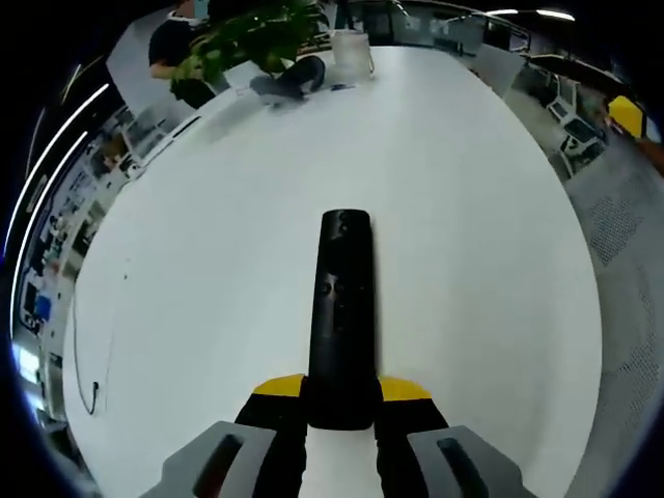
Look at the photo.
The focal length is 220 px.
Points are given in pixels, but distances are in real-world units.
how far away is point (412, 261) from point (259, 352) It's about 5.2 inches.
Distance to point (168, 177) exceeds distance to point (303, 224) by how much? Approximately 5.0 inches.
Tell me which of point (454, 346) and point (412, 261) is more distant from the lens. Point (412, 261), it's more distant.
What's the distance to point (259, 352) from the camera position? That's 5.7 inches.
Need to know the nearer one: point (337, 325) or point (160, 254). The nearer one is point (337, 325).
